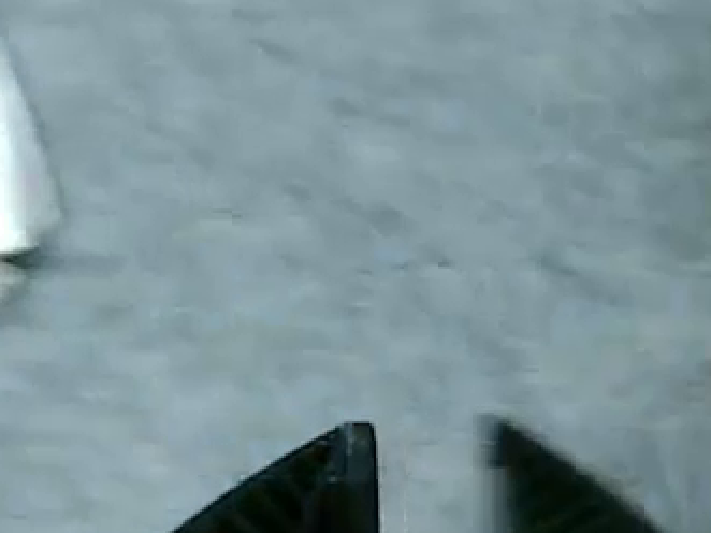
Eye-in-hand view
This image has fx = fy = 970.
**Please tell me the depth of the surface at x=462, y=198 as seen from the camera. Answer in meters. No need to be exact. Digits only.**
0.26

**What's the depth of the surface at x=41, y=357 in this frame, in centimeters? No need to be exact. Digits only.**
26

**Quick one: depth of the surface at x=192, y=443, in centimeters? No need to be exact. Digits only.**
26

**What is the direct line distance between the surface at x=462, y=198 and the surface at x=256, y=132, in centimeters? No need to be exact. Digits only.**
6

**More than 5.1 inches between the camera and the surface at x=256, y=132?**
Yes.

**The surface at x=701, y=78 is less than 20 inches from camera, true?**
Yes.

